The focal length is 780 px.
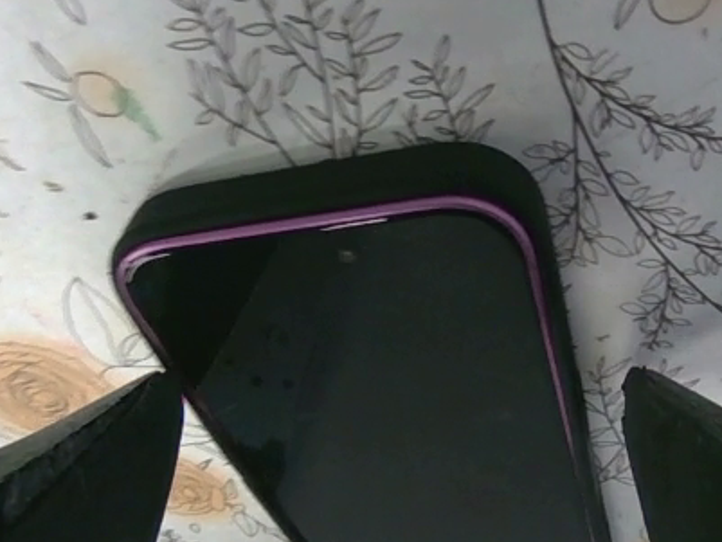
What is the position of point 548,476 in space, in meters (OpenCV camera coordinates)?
(0.040, 0.044, 0.163)

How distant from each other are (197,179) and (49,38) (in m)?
0.031

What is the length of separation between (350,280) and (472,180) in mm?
27

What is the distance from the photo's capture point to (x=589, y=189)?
0.407ft

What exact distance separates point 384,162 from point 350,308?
0.088ft

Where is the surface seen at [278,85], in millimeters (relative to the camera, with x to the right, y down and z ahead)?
(-12, -28, 120)

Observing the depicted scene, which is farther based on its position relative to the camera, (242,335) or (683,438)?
(242,335)

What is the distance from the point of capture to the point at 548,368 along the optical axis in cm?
13.9

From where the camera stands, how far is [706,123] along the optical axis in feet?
0.372

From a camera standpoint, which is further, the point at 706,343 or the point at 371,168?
the point at 706,343

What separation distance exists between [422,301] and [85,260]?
2.60 inches

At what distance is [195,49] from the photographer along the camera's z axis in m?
0.118

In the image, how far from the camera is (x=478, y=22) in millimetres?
108

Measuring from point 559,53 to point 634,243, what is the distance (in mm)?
38

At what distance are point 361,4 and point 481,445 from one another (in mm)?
91

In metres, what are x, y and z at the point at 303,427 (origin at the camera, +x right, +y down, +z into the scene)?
(-0.012, 0.032, 0.159)

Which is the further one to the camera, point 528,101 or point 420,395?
point 420,395

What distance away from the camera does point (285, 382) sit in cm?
15.0

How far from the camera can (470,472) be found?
16.5cm

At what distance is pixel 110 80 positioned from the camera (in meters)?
0.123

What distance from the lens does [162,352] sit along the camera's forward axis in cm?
14.7
